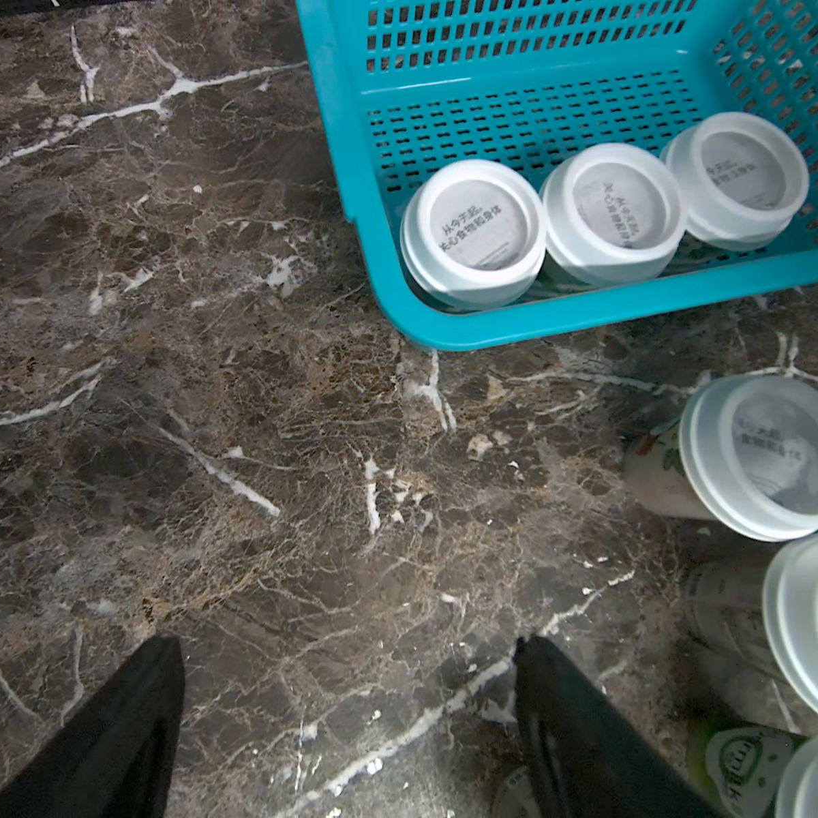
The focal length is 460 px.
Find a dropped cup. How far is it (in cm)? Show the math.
Position in the image: (757, 464)
Endpoints: (729, 525), (768, 376)
Span in pixels = √((768 − 729)² + (525 − 376)²) = 154 px
Physical span ≈ 6.9 cm
Depth = focal length × physical span ÷ span in pixels = 460 × 6.9 ÷ 154 = 20.6 cm
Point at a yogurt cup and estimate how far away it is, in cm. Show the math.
Position in the image: (735, 163)
Endpoints: (717, 114), (763, 245)
Span in pixels = √((763 − 717)² + (245 − 114)²) = 139 px
Physical span ≈ 7.0 cm
Depth = focal length × physical span ÷ span in pixels = 460 × 7.0 ÷ 139 = 23.2 cm
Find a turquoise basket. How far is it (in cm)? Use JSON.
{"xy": [507, 80], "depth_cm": 34.6}
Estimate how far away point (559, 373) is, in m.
0.290
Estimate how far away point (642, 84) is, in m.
0.354
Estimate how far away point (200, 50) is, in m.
0.344
